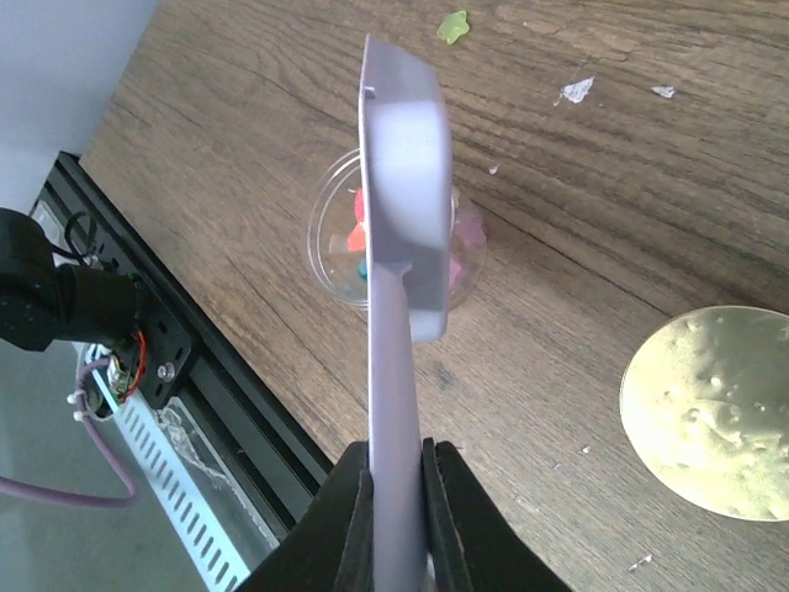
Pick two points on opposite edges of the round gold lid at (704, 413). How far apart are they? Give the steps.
Actual size ≈ 7.9 cm
Opposite edges: (704, 308), (704, 507)
Size in the image = 507 - 308 = 199 px
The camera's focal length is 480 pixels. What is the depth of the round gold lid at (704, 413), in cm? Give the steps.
Depth = focal length · actual size / size in the image = 480 · 7.9 / 199 = 19.1 cm
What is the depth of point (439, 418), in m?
0.27
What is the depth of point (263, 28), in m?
0.42
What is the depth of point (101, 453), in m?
0.41
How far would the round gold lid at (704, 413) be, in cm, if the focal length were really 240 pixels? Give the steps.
Depth = focal length · actual size / size in the image = 240 · 7.9 / 199 = 9.5 cm
